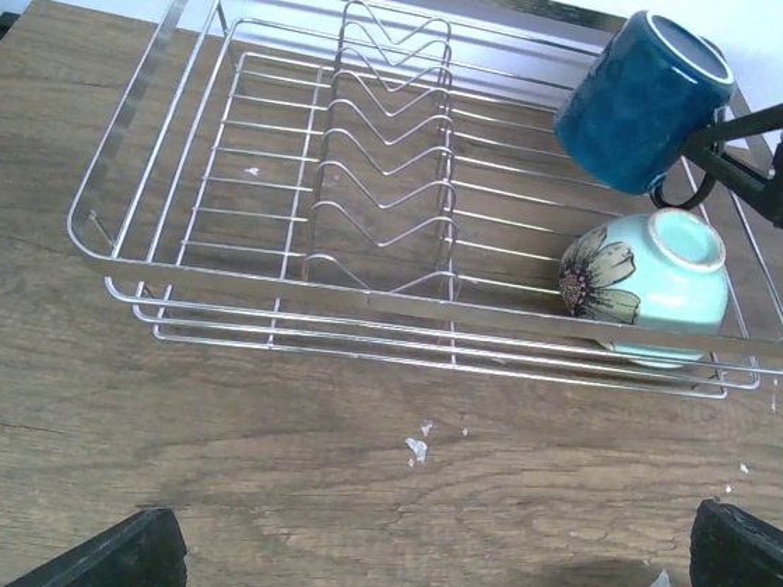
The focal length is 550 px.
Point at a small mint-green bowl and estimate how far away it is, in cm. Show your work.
Pixel: (649, 271)
Opposite edges: (562, 258), (726, 275)
Size in the image = √((726 - 562)² + (275 - 258)²) = 165 px
Actual size ≈ 10.5 cm
Depth = focal length × actual size / size in the image = 550 × 10.5 / 165 = 35.0 cm
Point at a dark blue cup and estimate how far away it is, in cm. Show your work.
Pixel: (656, 87)
Opposite edges: (593, 64), (685, 137)
Size in the image = √((685 - 593)² + (137 - 64)²) = 117 px
Actual size ≈ 7.7 cm
Depth = focal length × actual size / size in the image = 550 × 7.7 / 117 = 36.2 cm
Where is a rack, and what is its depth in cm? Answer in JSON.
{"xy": [354, 192], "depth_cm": 43.0}
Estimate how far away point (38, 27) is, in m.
0.452
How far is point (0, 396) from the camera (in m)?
0.294
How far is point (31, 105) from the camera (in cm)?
40.6
